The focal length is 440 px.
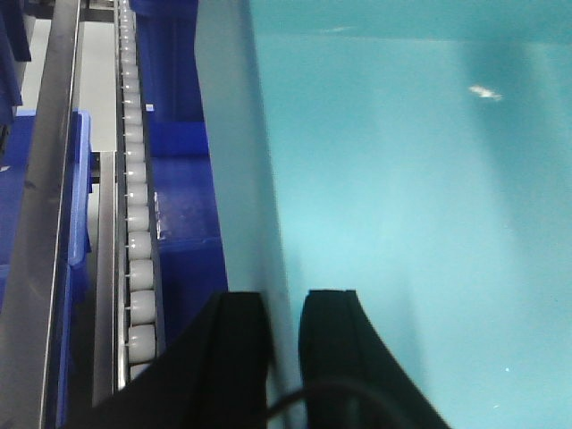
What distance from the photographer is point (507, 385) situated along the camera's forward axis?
8.44 inches

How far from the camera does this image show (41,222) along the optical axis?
40.9 cm

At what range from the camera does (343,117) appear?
0.751ft

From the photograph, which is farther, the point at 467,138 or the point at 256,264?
the point at 467,138

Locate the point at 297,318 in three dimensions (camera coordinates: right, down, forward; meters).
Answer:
(0.005, 0.028, 0.100)

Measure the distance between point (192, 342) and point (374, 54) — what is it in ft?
0.638

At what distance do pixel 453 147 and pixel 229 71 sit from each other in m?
0.138

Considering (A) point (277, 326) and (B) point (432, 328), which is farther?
(B) point (432, 328)

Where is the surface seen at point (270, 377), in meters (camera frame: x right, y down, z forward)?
(-0.001, 0.045, 0.108)

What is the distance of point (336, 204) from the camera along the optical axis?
224 mm

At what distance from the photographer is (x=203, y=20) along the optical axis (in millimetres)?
200

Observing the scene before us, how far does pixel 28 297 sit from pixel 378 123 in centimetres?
30.7

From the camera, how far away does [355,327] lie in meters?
0.091

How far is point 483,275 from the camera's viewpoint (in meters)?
0.226

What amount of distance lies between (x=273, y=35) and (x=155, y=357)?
0.304 metres

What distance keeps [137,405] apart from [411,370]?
17.9 cm

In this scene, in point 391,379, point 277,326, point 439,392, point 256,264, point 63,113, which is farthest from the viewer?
point 63,113

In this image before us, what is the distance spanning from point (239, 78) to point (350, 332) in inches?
3.43

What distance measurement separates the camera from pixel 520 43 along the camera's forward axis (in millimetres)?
266

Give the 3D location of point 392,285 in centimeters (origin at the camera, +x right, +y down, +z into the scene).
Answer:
(5.8, 4.5, 22.0)

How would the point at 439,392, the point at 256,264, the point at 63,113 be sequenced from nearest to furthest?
1. the point at 256,264
2. the point at 439,392
3. the point at 63,113

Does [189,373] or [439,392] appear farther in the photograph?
[439,392]

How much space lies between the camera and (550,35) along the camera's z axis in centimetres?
26.2
